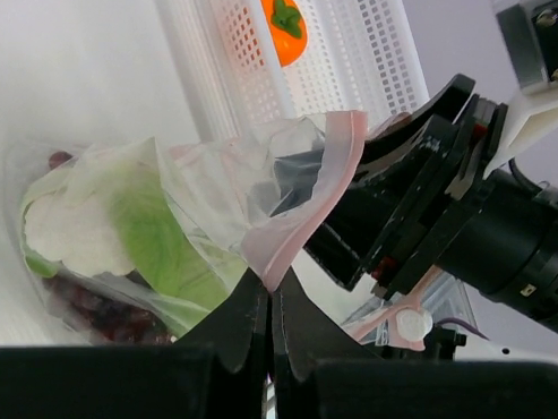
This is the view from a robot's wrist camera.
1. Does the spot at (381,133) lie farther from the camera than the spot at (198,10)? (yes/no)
no
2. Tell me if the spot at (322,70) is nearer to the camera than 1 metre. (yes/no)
yes
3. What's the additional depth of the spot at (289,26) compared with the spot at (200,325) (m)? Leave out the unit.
0.403
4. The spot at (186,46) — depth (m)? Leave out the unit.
0.477
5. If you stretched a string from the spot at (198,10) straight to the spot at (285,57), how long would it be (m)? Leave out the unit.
0.111
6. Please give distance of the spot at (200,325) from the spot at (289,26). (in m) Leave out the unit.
0.464
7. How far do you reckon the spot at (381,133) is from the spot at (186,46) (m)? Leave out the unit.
0.311
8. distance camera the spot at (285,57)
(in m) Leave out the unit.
0.494
